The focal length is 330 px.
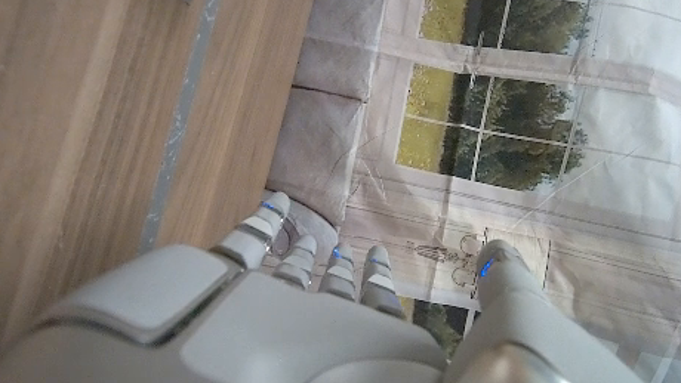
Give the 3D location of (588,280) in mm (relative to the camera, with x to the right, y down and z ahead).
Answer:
(389, 129, 486)

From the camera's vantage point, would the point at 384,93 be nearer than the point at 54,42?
No

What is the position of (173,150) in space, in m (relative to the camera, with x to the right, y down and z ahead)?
(-0.122, -0.027, 0.254)

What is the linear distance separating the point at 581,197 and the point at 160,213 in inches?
21.73

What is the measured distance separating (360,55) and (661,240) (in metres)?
0.522

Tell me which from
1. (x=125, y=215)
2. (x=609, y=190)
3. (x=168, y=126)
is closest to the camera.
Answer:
(x=125, y=215)

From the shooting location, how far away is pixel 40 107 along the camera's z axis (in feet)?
0.492

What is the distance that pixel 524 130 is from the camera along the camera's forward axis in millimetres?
502

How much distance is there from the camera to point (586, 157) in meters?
0.477

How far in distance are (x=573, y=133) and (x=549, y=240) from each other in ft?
0.504

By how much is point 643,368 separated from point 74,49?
0.740 meters

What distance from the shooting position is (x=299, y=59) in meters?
0.544

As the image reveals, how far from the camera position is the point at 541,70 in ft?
1.620

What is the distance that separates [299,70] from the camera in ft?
1.781

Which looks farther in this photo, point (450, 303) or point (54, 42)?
point (450, 303)

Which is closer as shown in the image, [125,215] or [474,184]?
[125,215]

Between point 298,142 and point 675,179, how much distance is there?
567mm

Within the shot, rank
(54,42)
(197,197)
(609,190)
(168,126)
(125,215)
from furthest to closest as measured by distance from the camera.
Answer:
(609,190)
(197,197)
(168,126)
(125,215)
(54,42)

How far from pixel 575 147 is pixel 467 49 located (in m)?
0.215

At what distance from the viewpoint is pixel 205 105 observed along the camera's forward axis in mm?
285

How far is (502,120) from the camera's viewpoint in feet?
1.674

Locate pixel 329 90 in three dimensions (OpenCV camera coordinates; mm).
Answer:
(-16, -146, 537)

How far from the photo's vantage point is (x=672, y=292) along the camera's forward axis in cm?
45.5
